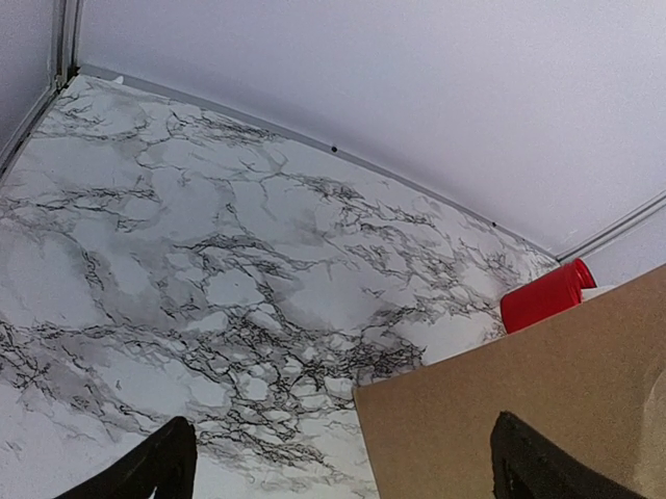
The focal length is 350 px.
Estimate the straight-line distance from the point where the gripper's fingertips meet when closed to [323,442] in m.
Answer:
0.24

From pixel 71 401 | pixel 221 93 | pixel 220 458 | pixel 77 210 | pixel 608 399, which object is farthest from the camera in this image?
pixel 221 93

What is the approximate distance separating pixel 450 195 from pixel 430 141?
152 mm

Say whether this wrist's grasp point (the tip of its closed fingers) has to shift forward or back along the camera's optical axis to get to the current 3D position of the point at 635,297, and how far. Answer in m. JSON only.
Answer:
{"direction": "forward", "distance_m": 0.057}

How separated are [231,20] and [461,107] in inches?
13.75

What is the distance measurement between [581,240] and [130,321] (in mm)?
1019

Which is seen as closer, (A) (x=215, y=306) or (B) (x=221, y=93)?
(A) (x=215, y=306)

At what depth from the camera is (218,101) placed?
44.3 cm

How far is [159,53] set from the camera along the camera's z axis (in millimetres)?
373

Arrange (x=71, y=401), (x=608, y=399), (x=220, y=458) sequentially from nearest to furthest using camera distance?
(x=608, y=399) < (x=71, y=401) < (x=220, y=458)

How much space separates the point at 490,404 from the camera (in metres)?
0.22

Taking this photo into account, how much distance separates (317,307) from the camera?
0.37 m

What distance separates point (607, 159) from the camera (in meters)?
0.56

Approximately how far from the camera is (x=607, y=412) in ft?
0.50

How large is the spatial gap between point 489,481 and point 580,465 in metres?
0.20

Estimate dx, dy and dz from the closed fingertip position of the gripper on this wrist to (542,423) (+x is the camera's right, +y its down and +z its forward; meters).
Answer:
(0.132, 0.057, 0.093)

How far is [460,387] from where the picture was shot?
0.809 ft

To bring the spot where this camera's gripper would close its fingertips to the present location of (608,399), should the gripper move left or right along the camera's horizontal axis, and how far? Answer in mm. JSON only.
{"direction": "right", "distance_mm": 157}

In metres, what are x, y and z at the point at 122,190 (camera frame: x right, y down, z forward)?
(-0.221, -0.067, 0.307)

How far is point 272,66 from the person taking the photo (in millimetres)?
414

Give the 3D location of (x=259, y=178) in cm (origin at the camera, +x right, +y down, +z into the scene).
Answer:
(-9.7, -9.5, 41.2)

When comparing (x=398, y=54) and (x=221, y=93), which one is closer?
(x=398, y=54)

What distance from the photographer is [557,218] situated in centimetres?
72.6

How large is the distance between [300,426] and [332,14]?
0.46 meters

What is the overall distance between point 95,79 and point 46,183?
0.18 m

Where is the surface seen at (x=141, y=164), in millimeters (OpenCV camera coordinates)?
(-215, -100, 332)

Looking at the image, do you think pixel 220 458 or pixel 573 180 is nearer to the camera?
pixel 220 458
